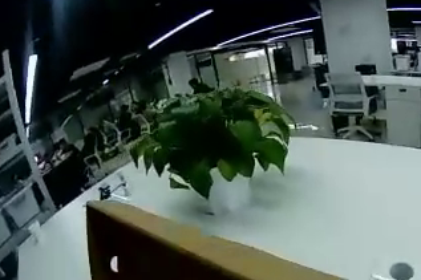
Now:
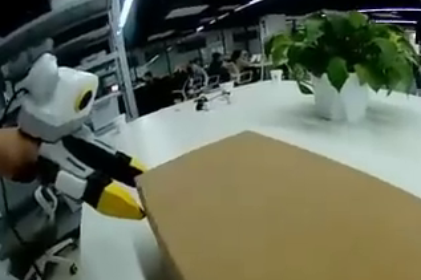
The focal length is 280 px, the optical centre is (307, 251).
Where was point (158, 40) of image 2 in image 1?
[68, 101]
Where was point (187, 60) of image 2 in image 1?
[98, 117]
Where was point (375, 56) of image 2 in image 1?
[238, 143]
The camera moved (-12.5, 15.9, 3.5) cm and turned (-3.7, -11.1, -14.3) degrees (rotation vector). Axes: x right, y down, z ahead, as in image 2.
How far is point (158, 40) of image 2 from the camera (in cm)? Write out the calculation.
Match in image 1: (68, 101)
Lens distortion: too large to triangulate
Depth ~ 436.8 cm
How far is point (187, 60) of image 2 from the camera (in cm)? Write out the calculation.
Match in image 1: (98, 117)
Lens distortion: too large to triangulate
Depth ~ 497.3 cm
